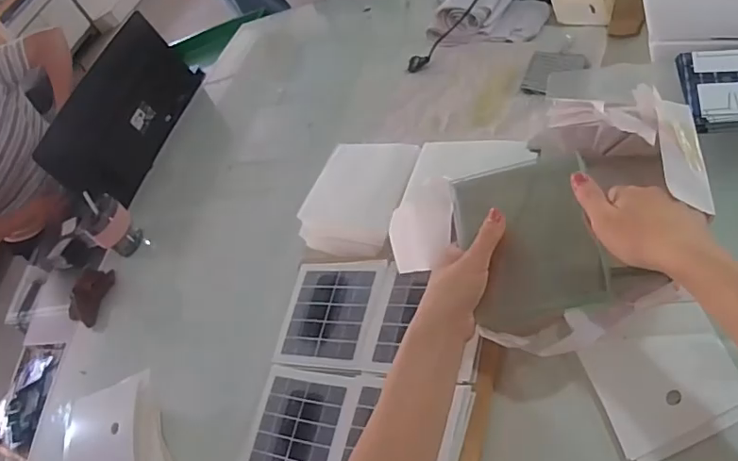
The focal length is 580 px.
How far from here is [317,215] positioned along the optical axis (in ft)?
2.517

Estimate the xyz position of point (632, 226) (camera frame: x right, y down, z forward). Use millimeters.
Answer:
(187, -4, 385)

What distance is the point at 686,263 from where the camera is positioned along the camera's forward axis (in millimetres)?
340

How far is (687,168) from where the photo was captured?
1.375 ft

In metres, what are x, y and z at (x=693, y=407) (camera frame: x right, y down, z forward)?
(0.294, 0.164, 0.455)

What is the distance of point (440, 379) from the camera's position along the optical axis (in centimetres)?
46.0

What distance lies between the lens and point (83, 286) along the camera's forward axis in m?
1.018

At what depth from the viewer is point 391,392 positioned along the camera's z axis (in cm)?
43.8

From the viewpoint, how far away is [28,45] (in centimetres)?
129.8

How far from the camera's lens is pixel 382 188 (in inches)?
28.93

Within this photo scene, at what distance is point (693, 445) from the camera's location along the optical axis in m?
0.445
